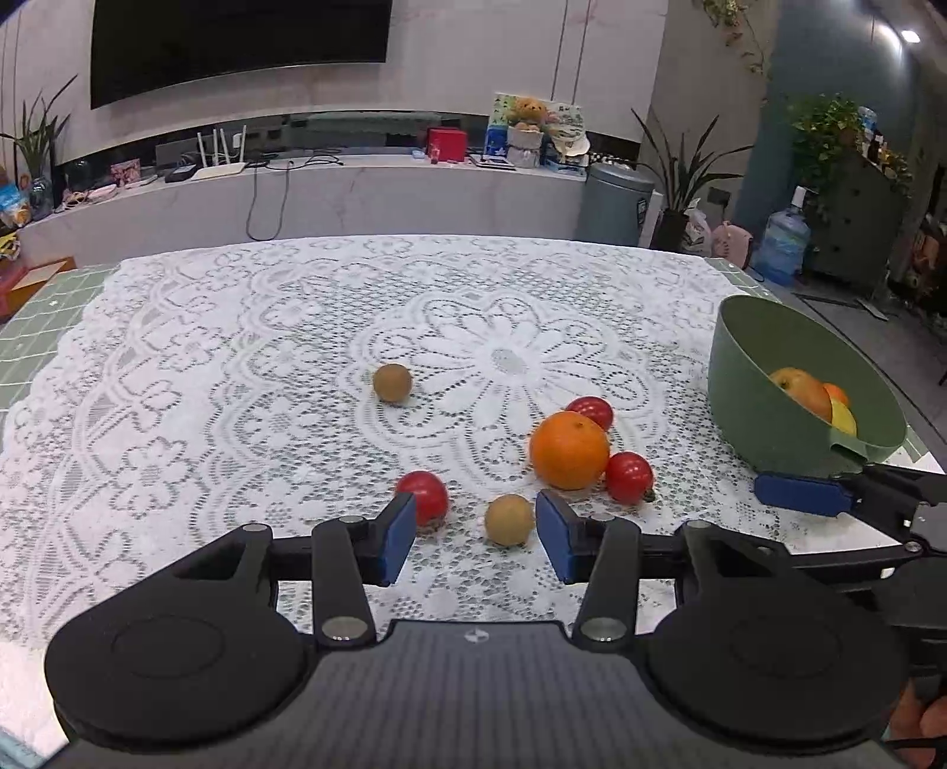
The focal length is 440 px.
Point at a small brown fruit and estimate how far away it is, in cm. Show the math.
Location: (508, 519)
Edge pixels: (505, 495), (512, 546)
Size in pixels = sqrt((512 - 505)**2 + (546 - 495)**2) = 51 px
Real size ~ 2.7 cm
Distance from the camera = focal length * real size / size in pixels = 440 * 2.7 / 51 = 23.3 cm
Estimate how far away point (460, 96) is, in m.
1.476
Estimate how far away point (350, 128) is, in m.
1.488
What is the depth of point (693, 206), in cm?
180.1
